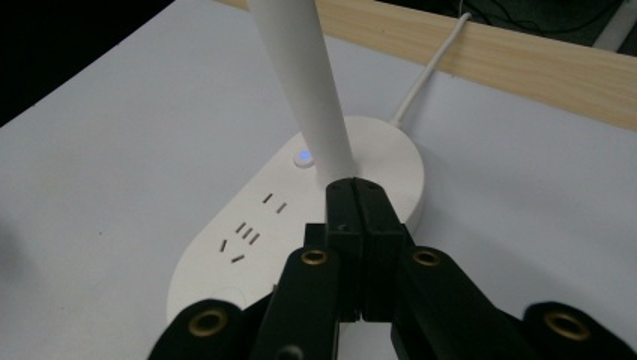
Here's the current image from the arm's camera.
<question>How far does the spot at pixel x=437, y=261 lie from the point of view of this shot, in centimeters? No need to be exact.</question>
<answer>7cm.</answer>
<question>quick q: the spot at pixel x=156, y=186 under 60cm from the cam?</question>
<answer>Yes.</answer>
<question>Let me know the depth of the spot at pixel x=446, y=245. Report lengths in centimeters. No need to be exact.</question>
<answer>19cm.</answer>
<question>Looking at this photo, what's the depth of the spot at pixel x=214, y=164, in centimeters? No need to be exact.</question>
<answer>27cm.</answer>
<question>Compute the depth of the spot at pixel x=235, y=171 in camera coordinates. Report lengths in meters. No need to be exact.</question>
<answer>0.26m.</answer>
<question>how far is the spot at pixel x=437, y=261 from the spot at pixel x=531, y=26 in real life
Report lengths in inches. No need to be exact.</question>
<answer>59in.</answer>
